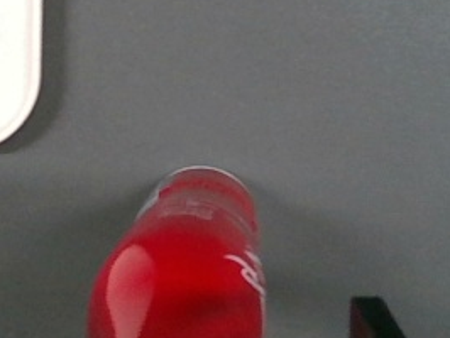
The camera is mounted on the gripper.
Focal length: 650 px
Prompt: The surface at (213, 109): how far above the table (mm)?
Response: 0 millimetres

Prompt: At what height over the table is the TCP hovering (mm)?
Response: 140 millimetres

